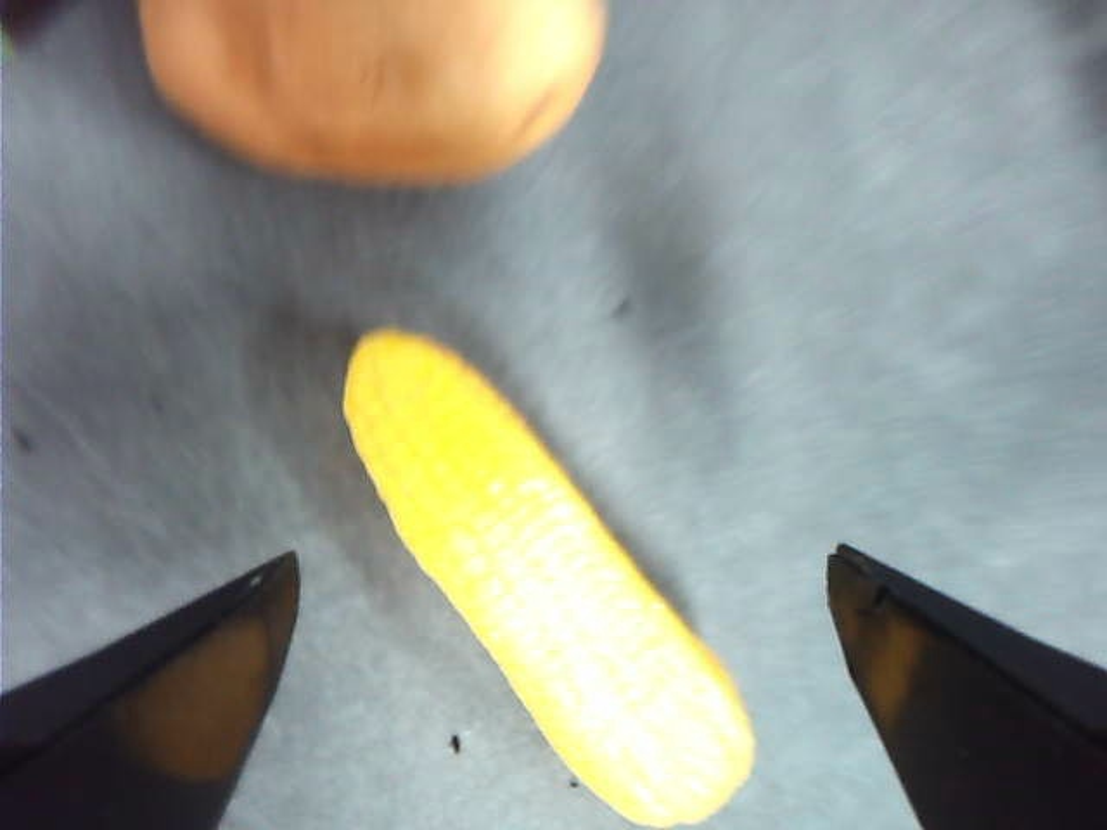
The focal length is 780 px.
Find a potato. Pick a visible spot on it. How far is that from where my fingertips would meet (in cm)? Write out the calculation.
Where the fingertips would meet: pixel (566, 575), depth ~ 13.3 cm
Potato: pixel (371, 78), depth ~ 15.4 cm
Forward = object depth - fingertip depth = 15.4 - 13.3 = 2.1 cm
Right of the fingertips ~ -3.8 cm
Down from the fingertips ~ -9.3 cm
Distance = sqrt(forward**2 + right**2 + down**2) = sqrt(2.1**2 + (-3.8)**2 + (-9.3)**2) = 10.3 cm
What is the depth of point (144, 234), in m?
0.19
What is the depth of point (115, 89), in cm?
18.9
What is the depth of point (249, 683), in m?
0.11
